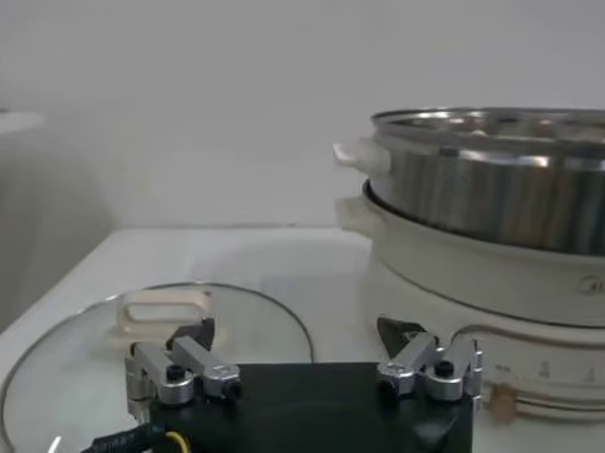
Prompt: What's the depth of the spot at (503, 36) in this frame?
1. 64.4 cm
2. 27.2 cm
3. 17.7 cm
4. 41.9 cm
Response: 1.

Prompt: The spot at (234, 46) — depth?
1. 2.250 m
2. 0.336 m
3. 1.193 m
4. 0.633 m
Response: 4.

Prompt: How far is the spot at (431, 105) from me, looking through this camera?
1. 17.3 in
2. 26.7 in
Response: 2.

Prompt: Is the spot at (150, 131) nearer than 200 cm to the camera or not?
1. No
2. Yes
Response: 2.

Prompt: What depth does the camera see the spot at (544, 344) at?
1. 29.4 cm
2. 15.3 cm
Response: 1.

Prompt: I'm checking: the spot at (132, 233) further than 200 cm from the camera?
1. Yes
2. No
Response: 2.

